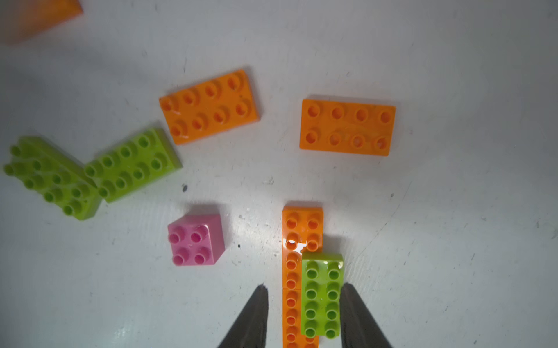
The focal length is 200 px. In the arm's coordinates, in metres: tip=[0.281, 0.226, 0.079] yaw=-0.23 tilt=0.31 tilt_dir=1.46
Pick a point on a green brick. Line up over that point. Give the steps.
Green brick: pixel (322, 295)
Where the gripper would land: (292, 239)
Gap right in the image ≈ 0.022 m
Gap up in the image ≈ -0.038 m
Image right, in the arm's axes = (cos(yaw), sin(yaw)) = (cos(-0.23), sin(-0.23)) = (0.974, -0.228)
Image up, in the arm's axes = (-sin(yaw), cos(yaw)) = (0.228, 0.974)
Move = gap right × image right + gap up × image up = 0.022 × (0.974, -0.228) + (-0.038) × (0.228, 0.974) = (0.013, -0.042) m
New position = tip + move = (0.281, 0.226) + (0.013, -0.042) = (0.294, 0.184) m
Length of the move = √(0.013² + (-0.042)²) = 0.044 m
Lined up to begin with (within 0.02 m)? 0.044 ≥ 0.02, so no
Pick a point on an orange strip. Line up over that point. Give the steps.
Orange strip: pixel (291, 271)
Where the gripper would land: (292, 239)
Gap right in the image ≈ -0.001 m
Gap up in the image ≈ -0.024 m
Image right, in the arm's axes = (cos(yaw), sin(yaw)) = (cos(-0.23), sin(-0.23)) = (0.974, -0.228)
Image up, in the arm's axes = (-sin(yaw), cos(yaw)) = (0.228, 0.974)
Move = gap right × image right + gap up × image up = -0.001 × (0.974, -0.228) + (-0.024) × (0.228, 0.974) = (-0.006, -0.023) m
New position = tip + move = (0.281, 0.226) + (-0.006, -0.023) = (0.275, 0.203) m
Length of the move = √((-0.006)² + (-0.023)²) = 0.024 m
Lined up to begin with (within 0.02 m)? 0.024 ≥ 0.02, so no
